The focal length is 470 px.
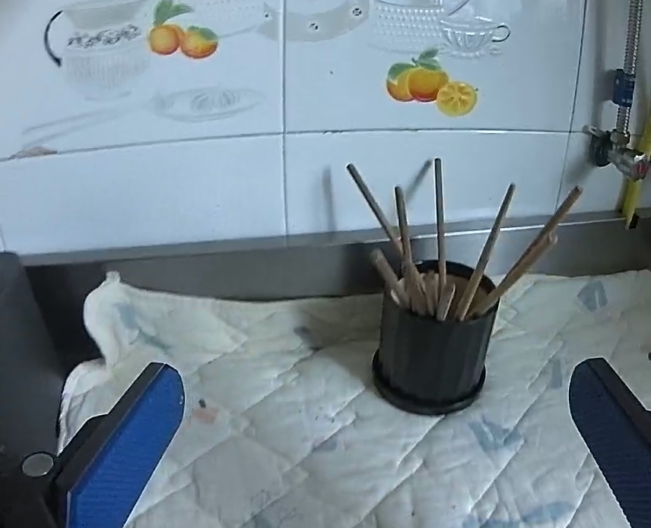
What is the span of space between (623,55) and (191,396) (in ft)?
2.044

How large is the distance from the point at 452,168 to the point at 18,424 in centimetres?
49.5

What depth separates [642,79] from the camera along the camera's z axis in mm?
461

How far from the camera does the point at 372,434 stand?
15.84 inches

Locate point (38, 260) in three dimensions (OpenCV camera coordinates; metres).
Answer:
(-0.312, 0.003, 0.439)

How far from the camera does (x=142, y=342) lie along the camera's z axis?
1.564 ft

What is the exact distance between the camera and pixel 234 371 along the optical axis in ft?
1.541

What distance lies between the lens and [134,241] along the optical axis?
469 mm

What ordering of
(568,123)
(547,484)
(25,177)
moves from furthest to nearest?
(568,123) > (25,177) > (547,484)

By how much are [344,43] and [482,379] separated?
0.355 metres

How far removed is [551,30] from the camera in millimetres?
420

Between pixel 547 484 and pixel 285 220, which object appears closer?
pixel 547 484

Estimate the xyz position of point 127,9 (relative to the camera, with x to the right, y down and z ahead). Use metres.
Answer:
(-0.187, -0.225, 0.353)

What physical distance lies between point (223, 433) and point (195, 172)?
0.249m

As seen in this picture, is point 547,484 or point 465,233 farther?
point 465,233

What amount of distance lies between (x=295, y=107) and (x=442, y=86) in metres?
0.150

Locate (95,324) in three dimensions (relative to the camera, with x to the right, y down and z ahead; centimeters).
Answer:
(-22.9, 6.3, 42.4)

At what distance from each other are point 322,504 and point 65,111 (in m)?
0.420

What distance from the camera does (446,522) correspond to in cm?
31.7

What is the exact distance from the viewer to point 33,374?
0.357 meters

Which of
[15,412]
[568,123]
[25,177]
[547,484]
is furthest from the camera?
[568,123]

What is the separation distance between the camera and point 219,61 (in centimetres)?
39.5
